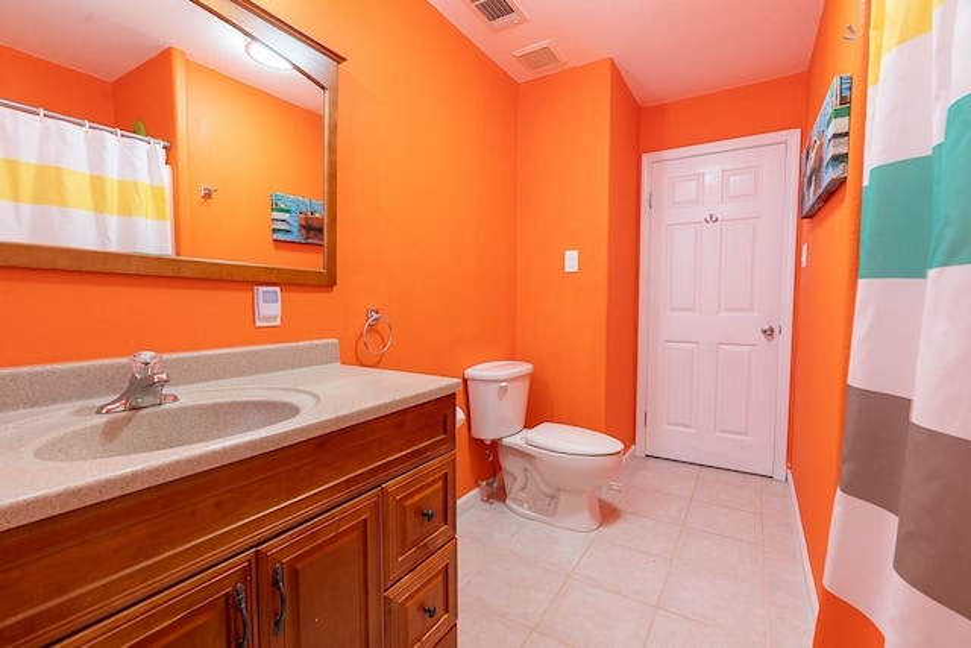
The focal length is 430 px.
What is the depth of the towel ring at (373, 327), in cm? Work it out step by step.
Opposite edges: (377, 308), (377, 356)
Actual span ≈ 17.9 cm
Span in pixels = 356 - 308 = 48 px
Depth = focal length * actual span / span in pixels = 430 * 17.9 / 48 = 160.4 cm
